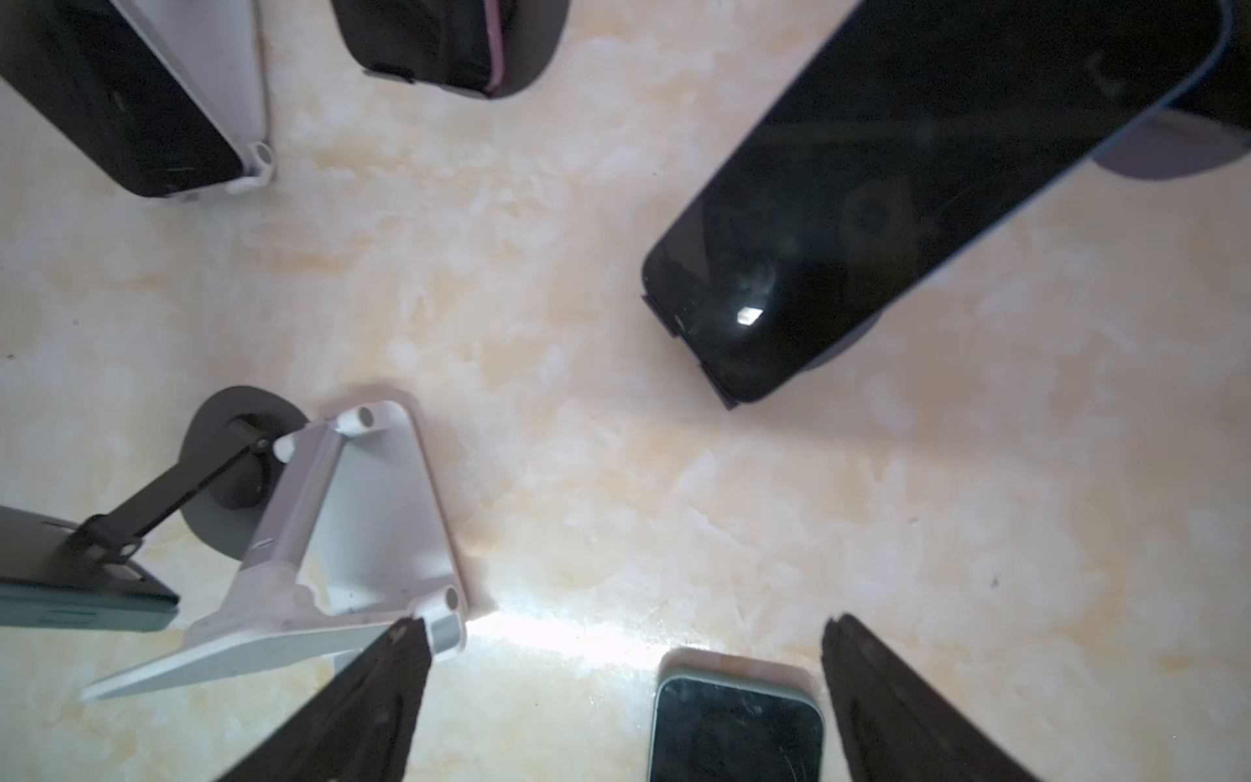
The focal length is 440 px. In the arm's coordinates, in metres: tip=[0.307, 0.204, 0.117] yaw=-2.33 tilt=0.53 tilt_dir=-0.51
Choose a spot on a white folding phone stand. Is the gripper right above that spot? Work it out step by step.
White folding phone stand: pixel (354, 490)
Where the gripper would land: (651, 520)
Gap right in the image ≈ -0.150 m
Gap up in the image ≈ 0.010 m
Image right, in the arm's axes = (cos(yaw), sin(yaw)) = (cos(-2.33), sin(-2.33)) = (-0.688, -0.725)
Image up, in the arm's axes = (-sin(yaw), cos(yaw)) = (0.725, -0.688)
Move = gap right × image right + gap up × image up = -0.150 × (-0.688, -0.725) + 0.010 × (0.725, -0.688) = (0.110, 0.102) m
Goal = tip + move = (0.307, 0.204) + (0.110, 0.102) = (0.417, 0.306) m
Distance to move = √(0.110² + 0.102²) = 0.150 m
Lined up (within 0.02 m)? 0.150 ≥ 0.02, so no
